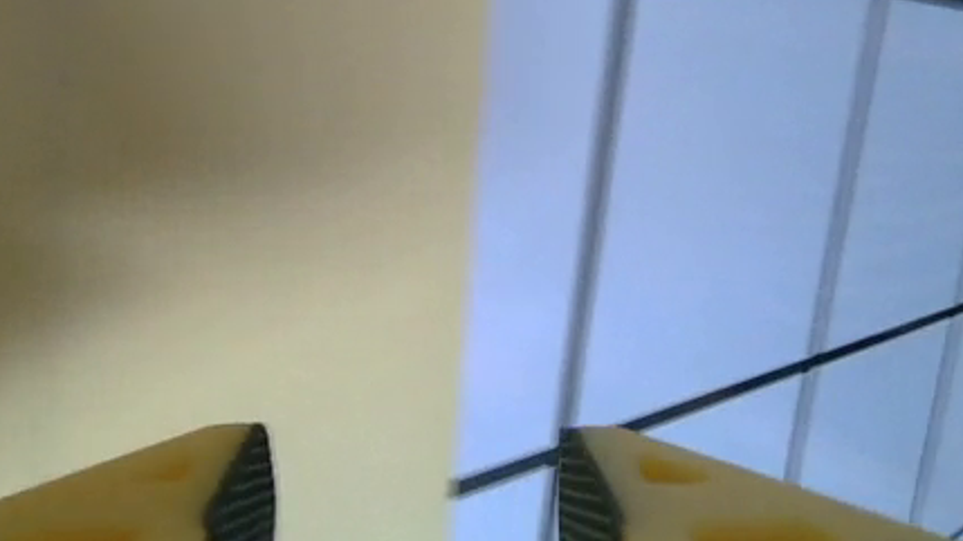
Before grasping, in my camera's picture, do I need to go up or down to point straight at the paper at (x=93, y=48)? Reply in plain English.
As shown by the wrist cam, the gripper reaches the paper at (x=93, y=48) in aim by moving up.
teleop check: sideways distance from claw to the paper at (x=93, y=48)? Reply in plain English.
Measured sideways from the fingers, the position of the paper at (x=93, y=48) is 1.5 inches left.
